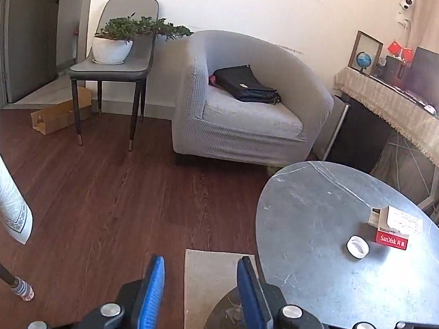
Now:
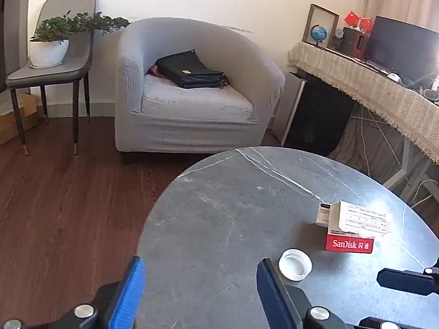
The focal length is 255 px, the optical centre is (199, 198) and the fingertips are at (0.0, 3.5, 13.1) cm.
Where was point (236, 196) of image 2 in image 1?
[316, 196]
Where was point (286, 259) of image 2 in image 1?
[351, 243]
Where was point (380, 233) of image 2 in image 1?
[414, 232]
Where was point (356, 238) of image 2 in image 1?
[396, 237]
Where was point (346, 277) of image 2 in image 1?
[387, 265]
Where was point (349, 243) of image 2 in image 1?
[391, 239]
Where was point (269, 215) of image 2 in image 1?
[338, 213]
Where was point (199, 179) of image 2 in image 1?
[288, 180]
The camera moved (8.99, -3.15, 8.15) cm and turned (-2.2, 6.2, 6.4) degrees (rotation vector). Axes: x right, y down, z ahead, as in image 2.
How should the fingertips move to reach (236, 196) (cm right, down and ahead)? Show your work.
In image 1: (316, 196)
Lens distortion: too large to triangulate
Depth: about 29.2 cm
Right of the camera = (x - centre x) * depth / focal length = (236 - 199) * 29.2 / 255 = 4.2 cm
Down from the camera = (y - centre y) * depth / focal length = (196 - 198) * 29.2 / 255 = -0.2 cm
From the fingertips = (right, down, depth) - fingertips = (4.2, -0.2, 29.2) - (0.0, 3.5, 13.1) = (4.2, -3.7, 16.1) cm
Between the fingers? no
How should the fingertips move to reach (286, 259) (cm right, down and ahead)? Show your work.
In image 1: (351, 243)
Lens distortion: large, but it has little effect on this depth
Without the rotation = (351, 243) rotated by (2.2, -6.2, -6.4) degrees = (318, 216)
Disparity in y = 216 - 259 = -43 px
Pixels from centre = 216 - 198 = 18 px
Depth = (focal length * move down - pixels from centre * move ahead) / disparity = (255 * (-3.15) - 18 * 8.15) / (-43) = (-803.25 - 146.7) / (-43) = -949.95 / (-43) = 22.1 cm
Right of the camera: about 8.0 cm
Down from the camera: about 5.7 cm
From the fingertips = (right, down, depth) - fingertips = (8.0, 5.7, 22.1) - (0.0, 3.5, 13.1) = (8.0, 2.2, 9.0) cm
Between the fingers? no
